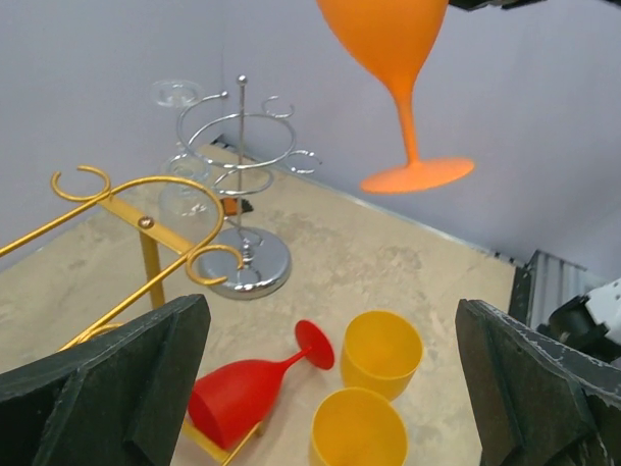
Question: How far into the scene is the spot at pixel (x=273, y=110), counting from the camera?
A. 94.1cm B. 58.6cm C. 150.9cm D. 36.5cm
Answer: A. 94.1cm

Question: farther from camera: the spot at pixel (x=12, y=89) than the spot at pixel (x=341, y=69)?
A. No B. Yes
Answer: A. No

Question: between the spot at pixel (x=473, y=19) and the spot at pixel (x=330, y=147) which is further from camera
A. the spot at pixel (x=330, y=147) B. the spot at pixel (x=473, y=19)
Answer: A. the spot at pixel (x=330, y=147)

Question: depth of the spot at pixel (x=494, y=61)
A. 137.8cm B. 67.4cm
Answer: B. 67.4cm

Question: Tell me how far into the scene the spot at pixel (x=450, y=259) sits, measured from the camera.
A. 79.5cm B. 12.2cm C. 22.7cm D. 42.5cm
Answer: A. 79.5cm

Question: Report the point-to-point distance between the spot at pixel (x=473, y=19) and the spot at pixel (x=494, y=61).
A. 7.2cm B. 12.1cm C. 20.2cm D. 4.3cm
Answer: A. 7.2cm

